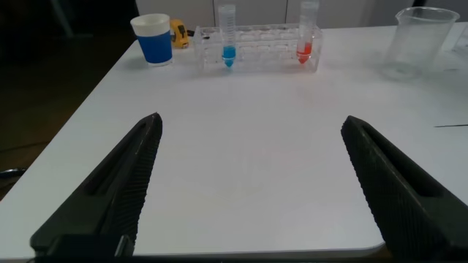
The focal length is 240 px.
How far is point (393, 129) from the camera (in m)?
0.331
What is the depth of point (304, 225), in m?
0.232
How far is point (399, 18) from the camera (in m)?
0.399
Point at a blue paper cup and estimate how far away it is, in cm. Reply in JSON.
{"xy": [150, 25], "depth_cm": 45.1}
